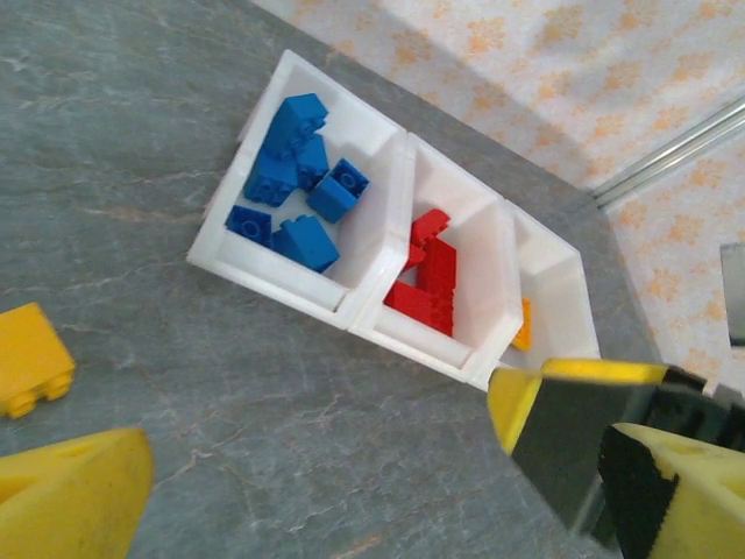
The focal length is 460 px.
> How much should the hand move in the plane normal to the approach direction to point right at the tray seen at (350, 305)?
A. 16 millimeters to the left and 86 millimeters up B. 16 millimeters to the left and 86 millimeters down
B.
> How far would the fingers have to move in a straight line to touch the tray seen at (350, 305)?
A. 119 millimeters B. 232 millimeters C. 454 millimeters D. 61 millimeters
B.
